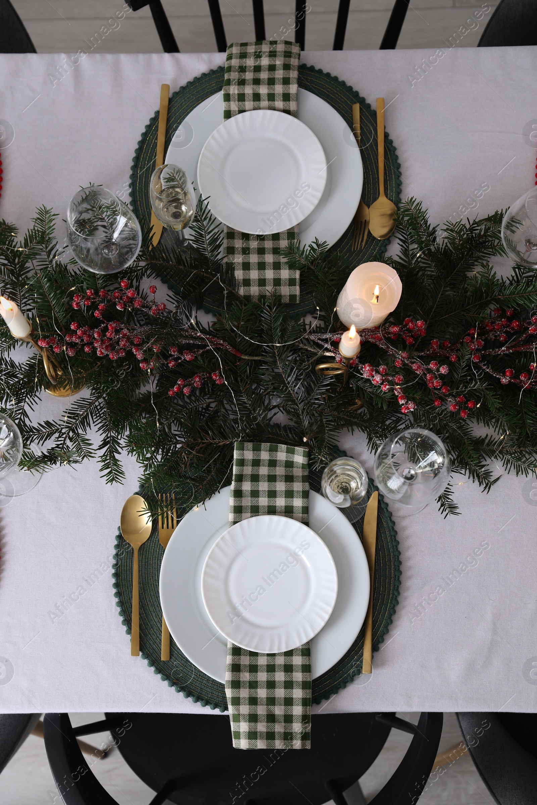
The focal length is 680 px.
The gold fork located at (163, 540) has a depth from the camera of 0.887 m.
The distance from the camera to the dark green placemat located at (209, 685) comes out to 0.868 m.
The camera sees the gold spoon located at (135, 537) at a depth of 0.893 m.
